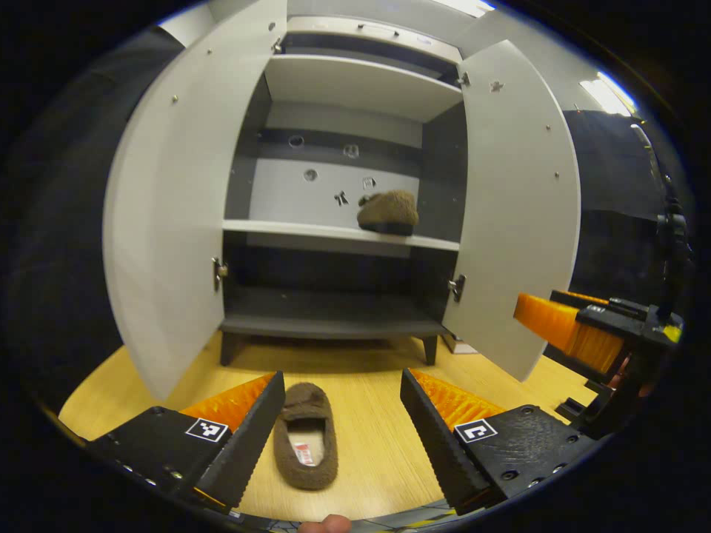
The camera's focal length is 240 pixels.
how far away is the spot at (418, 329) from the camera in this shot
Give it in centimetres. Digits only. 39.9
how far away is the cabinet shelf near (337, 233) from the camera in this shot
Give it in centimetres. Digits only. 35.7
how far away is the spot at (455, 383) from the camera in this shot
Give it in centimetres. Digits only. 37.9
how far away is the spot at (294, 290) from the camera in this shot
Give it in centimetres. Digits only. 53.1
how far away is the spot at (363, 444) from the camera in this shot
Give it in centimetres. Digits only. 22.9
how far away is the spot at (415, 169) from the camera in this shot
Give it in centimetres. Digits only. 65.1
